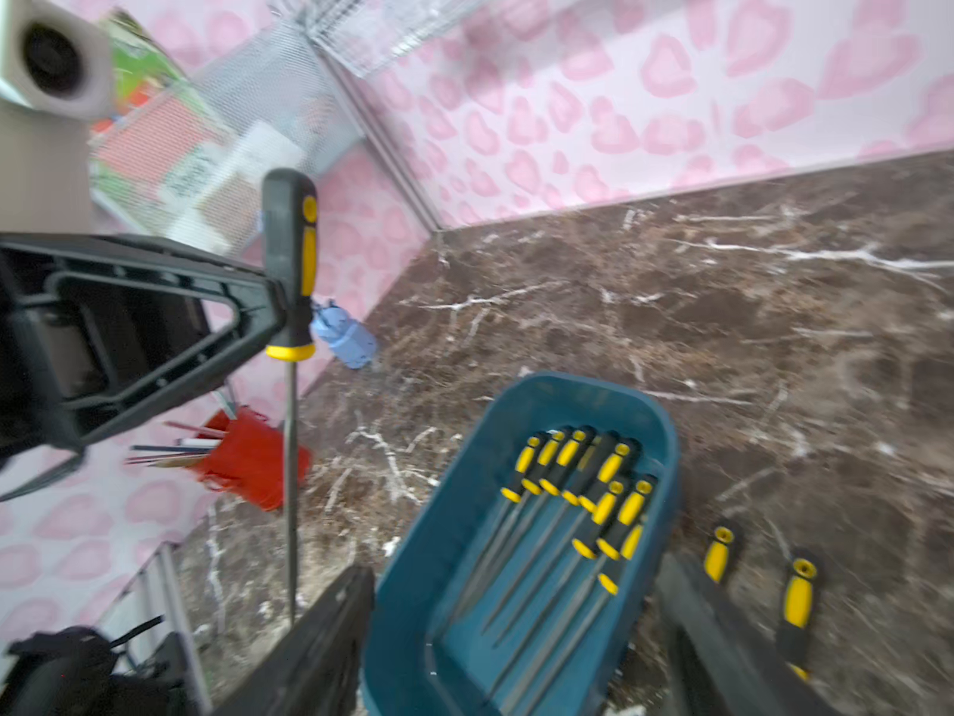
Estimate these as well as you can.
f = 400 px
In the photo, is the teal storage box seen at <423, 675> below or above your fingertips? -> Below
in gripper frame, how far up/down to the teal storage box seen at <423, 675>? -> 237 mm down
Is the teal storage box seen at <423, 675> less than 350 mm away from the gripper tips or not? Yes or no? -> Yes
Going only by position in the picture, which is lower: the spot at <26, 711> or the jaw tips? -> The spot at <26, 711>
